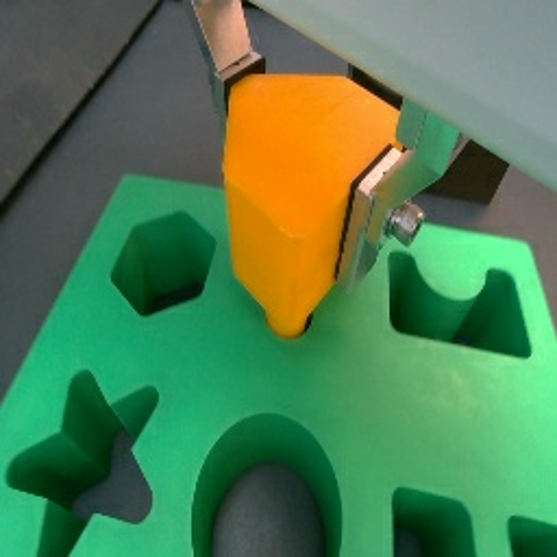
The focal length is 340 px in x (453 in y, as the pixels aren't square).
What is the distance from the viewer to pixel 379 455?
0.413 feet

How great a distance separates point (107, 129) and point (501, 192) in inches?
13.45

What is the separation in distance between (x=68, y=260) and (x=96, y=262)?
0.087 metres

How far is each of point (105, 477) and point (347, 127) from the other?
0.163 m

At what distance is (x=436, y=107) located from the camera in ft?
0.222

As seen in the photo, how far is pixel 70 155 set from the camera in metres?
0.296

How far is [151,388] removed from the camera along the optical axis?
5.52 inches

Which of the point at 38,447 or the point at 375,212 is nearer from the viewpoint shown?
the point at 375,212

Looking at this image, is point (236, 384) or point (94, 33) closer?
point (236, 384)

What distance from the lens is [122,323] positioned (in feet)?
0.503

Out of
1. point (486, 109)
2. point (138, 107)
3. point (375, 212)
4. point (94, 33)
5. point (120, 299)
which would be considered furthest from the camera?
point (94, 33)

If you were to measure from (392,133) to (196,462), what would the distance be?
11.6cm

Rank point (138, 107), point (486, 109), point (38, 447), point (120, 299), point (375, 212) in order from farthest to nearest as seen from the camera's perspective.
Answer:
point (138, 107) > point (120, 299) > point (38, 447) > point (375, 212) > point (486, 109)

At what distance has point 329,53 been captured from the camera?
0.379 metres

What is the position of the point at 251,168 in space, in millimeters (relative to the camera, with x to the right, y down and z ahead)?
(-7, -28, 114)

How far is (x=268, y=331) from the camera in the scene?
0.151 m

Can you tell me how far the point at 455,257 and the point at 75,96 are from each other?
35.1cm

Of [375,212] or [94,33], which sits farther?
[94,33]

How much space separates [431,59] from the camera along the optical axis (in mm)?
63

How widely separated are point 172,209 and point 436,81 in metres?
0.150

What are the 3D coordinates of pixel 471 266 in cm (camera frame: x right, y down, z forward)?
(9.9, -0.5, 16.8)

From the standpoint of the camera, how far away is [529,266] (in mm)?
168

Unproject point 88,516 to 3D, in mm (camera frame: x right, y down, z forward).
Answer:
(-86, 83, 158)
